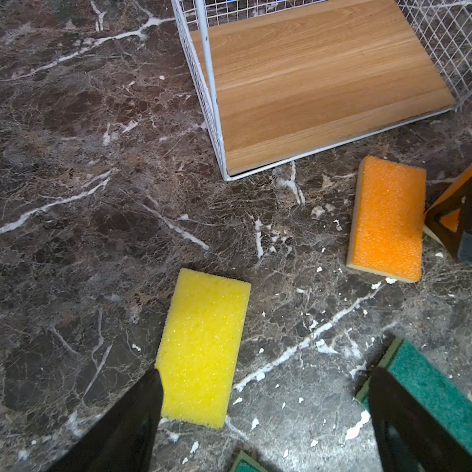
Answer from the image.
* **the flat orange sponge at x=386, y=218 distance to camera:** 27.7cm.
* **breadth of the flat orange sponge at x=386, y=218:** 7.4cm.
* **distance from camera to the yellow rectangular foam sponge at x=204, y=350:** 23.5cm.
